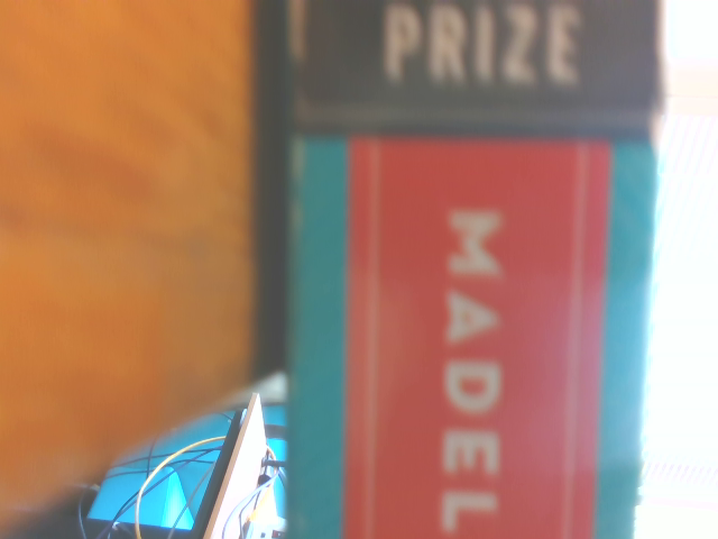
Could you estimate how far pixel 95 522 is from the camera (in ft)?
5.364

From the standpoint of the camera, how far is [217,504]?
119.8cm
